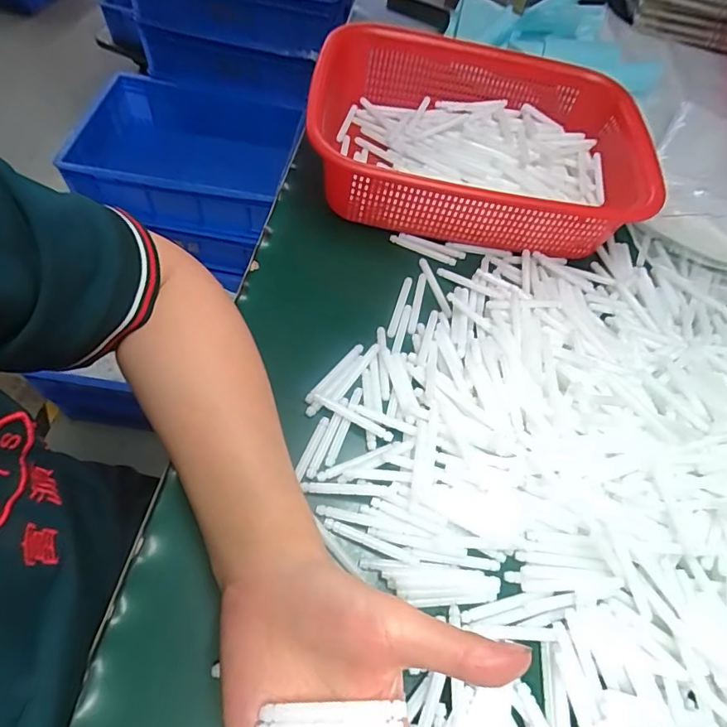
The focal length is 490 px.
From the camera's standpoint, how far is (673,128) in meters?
0.493

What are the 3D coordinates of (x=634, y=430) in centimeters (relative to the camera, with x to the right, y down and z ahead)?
(17.6, 4.4, 31.7)

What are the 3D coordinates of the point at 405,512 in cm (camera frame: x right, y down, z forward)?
(2.5, 8.8, 29.0)

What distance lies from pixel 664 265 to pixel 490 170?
17.1 centimetres

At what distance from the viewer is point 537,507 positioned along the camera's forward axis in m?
0.293

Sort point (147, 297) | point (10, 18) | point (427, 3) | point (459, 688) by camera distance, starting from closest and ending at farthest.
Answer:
point (459, 688)
point (147, 297)
point (427, 3)
point (10, 18)

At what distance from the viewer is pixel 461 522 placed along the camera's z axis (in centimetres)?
28.8

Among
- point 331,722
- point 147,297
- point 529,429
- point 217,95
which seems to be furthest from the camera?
point 217,95

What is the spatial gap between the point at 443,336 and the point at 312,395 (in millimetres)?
107

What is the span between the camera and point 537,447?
307mm

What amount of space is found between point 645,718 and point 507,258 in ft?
1.034

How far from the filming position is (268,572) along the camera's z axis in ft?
0.710

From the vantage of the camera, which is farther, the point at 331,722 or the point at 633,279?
the point at 633,279

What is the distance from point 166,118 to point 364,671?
1.101m

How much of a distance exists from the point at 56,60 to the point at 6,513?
191.5 cm

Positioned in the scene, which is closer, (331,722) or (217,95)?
(331,722)

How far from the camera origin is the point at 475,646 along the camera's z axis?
7.39 inches

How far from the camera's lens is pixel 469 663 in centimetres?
18.4

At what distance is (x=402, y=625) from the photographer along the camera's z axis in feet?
0.629

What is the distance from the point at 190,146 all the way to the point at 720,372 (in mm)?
1039

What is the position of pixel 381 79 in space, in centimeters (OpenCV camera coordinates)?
(1.7, -26.5, 45.5)

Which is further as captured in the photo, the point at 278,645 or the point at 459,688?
the point at 459,688

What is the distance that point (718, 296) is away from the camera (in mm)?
407
